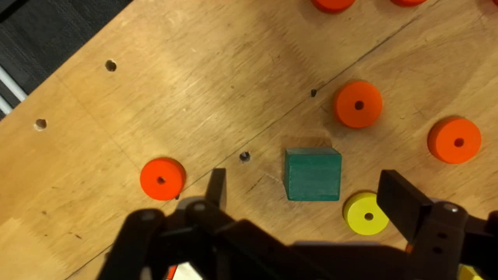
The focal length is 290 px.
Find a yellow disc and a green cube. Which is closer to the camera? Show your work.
Yellow disc: at (365, 218), depth ≈ 24.5 cm
Green cube: at (312, 172), depth ≈ 21.6 cm
Comparison: 21.6 < 24.5
Closer: green cube
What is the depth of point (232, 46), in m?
0.226
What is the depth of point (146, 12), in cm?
22.2
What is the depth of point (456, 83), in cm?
22.8
